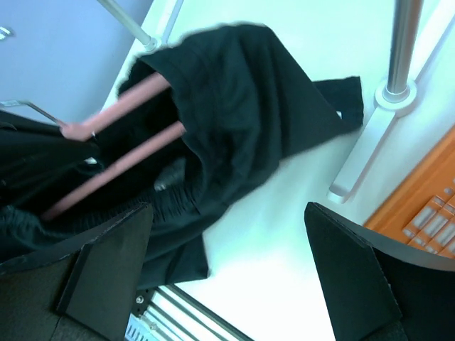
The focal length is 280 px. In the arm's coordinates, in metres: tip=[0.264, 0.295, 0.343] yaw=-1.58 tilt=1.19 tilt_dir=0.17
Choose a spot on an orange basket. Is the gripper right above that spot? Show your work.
Orange basket: at (416, 216)
Where the gripper would land: (313, 238)
Gap right in the picture: about 0.141 m
Gap up in the picture: about 0.024 m
Picture right, in the arm's axes = (cos(yaw), sin(yaw)) = (cos(-1.58), sin(-1.58)) = (-0.009, -1.000)
Picture up, in the arm's axes = (-sin(yaw), cos(yaw)) = (1.000, -0.009)
Move = gap right * picture right + gap up * picture up = 0.141 * (-0.009, -1.000) + 0.024 * (1.000, -0.009) = (0.023, -0.141) m
Goal = tip + move = (0.264, 0.295) + (0.023, -0.141) = (0.287, 0.154) m
Distance to move = sqrt(0.023^2 + (-0.141)^2) = 0.143 m
Lined up (within 0.02 m)? 0.143 >= 0.02, so no
